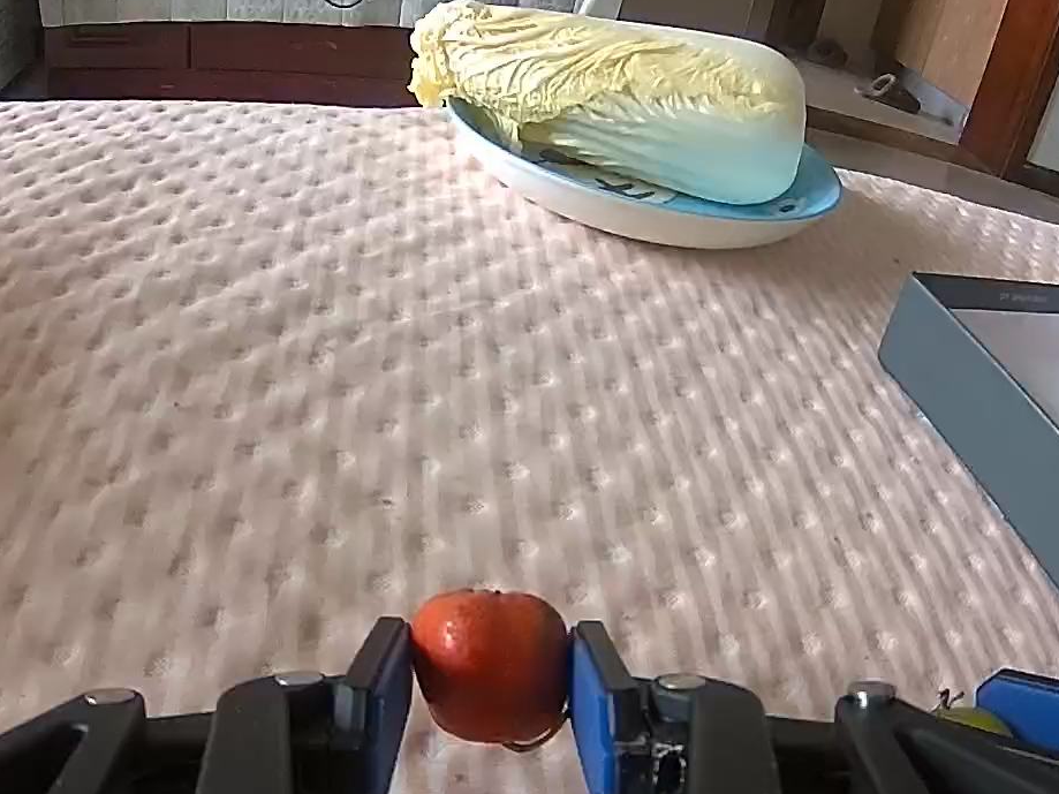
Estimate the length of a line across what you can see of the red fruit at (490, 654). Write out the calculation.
Real size ≈ 2.7 cm
Edges: (490, 590), (490, 742)
Apparent size = 742 - 590 = 152 px
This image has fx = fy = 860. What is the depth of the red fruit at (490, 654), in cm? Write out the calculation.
Distance from the camera = focal length · real size / apparent size = 860 · 2.7 / 152 = 15.3 cm
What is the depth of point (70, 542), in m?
0.204
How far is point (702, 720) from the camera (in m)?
0.098
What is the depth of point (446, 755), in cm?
17.9
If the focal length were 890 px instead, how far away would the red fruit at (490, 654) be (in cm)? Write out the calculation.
Distance from the camera = focal length · real size / apparent size = 890 · 2.7 / 152 = 15.8 cm
